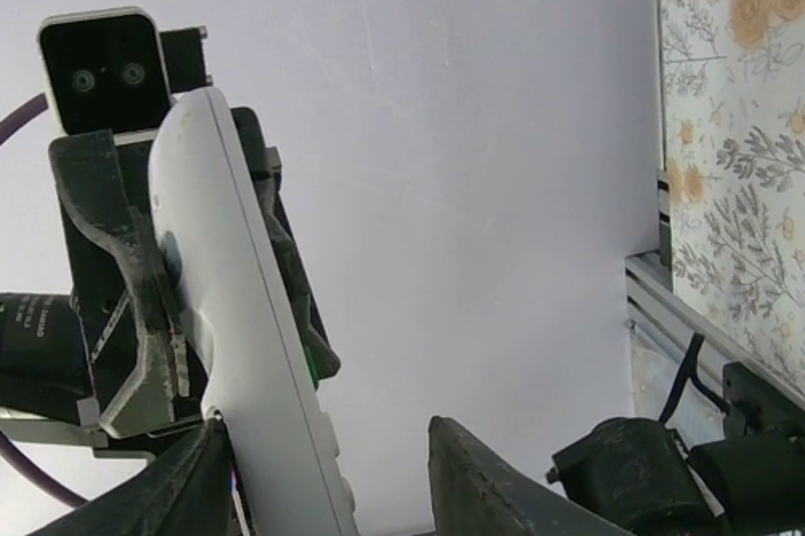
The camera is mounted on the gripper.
### distance camera the remote at pixel (249, 371)
A. 277 millimeters
B. 133 millimeters
C. 1201 millimeters
D. 576 millimeters
B

### Would the gripper have to move left or right to meet the remote at pixel (249, 371)?
A. right
B. left
B

